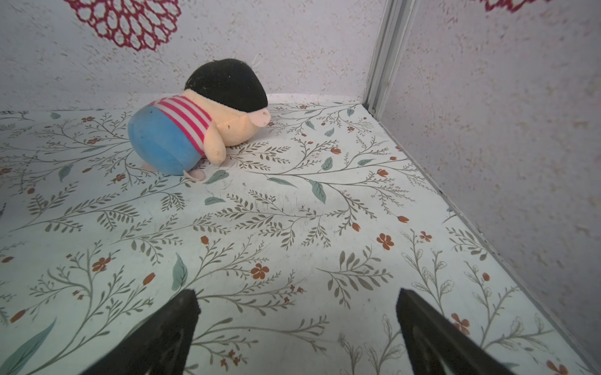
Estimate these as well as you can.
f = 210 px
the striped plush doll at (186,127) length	16.7 centimeters
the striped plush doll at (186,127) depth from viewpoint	23.4 centimeters
